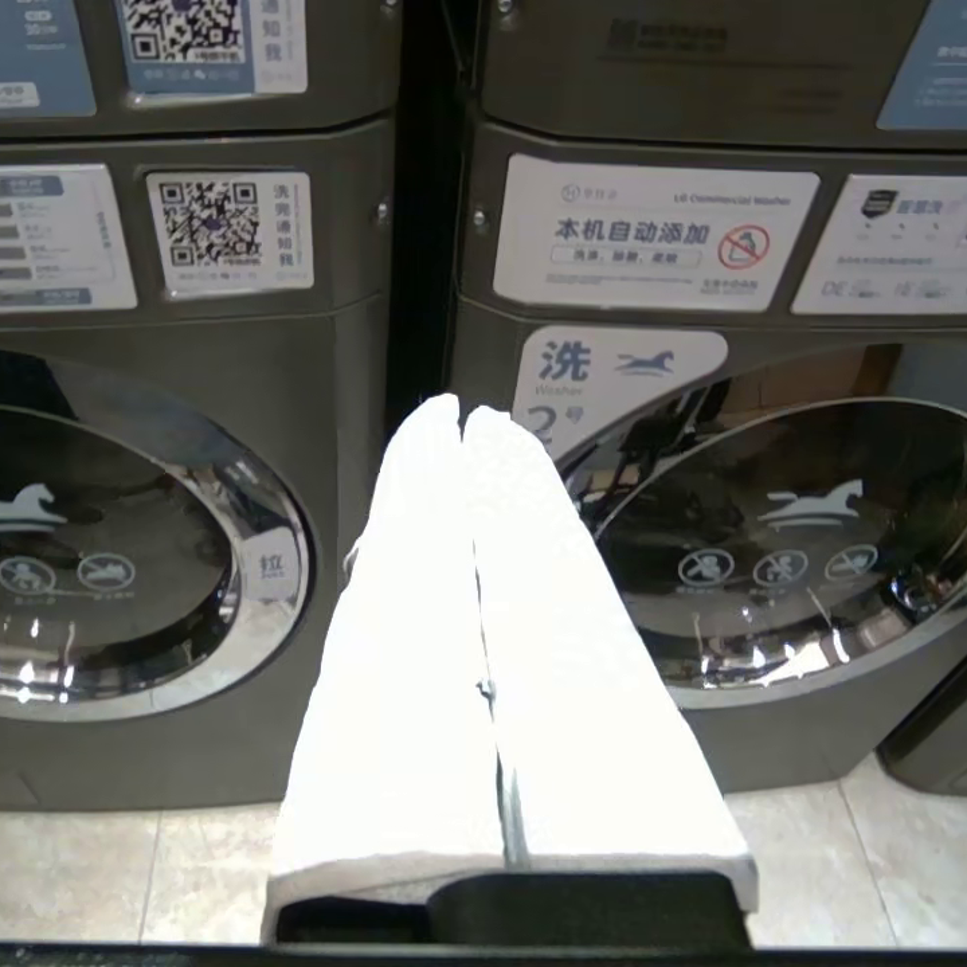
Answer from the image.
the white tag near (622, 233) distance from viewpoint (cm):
56.3
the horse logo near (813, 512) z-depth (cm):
80.6
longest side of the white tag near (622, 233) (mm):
190
